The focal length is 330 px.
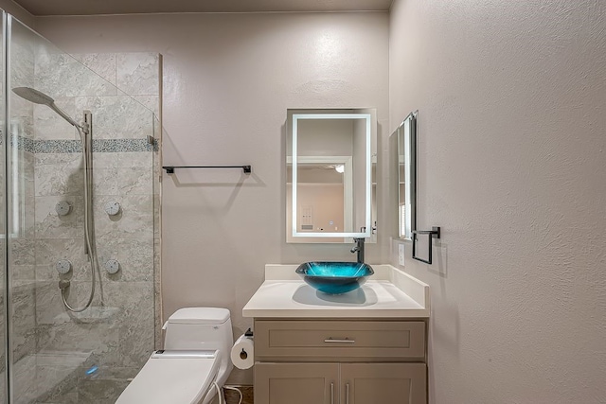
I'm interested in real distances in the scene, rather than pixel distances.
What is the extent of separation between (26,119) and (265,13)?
1.46m

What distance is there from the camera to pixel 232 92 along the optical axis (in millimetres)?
2125

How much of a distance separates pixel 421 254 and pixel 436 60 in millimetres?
850

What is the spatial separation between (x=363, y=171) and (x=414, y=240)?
0.67 m

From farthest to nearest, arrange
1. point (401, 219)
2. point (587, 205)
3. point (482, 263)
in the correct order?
point (401, 219), point (482, 263), point (587, 205)

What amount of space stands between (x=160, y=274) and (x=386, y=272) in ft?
4.70

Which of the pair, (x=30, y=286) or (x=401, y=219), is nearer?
(x=30, y=286)

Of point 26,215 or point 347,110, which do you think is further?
point 347,110

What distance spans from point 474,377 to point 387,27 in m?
1.98

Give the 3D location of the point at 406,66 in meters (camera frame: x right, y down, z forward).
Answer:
(0.55, -0.71, 1.75)

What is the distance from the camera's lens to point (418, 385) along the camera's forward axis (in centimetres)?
146

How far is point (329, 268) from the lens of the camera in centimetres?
199

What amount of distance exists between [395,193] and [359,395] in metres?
1.07

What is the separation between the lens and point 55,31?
2168mm

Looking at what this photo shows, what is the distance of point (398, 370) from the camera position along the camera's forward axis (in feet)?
4.80

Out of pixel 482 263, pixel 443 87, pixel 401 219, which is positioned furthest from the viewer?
pixel 401 219

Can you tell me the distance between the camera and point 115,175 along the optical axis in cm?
196

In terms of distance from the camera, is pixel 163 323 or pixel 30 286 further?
pixel 163 323

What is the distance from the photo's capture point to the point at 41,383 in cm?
145

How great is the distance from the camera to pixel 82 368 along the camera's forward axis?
171cm

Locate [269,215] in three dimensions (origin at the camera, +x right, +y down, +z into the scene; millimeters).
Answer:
(-213, 84, 2111)

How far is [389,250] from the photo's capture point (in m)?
2.12

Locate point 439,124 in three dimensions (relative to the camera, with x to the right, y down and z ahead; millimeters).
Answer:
(548, -311, 1332)
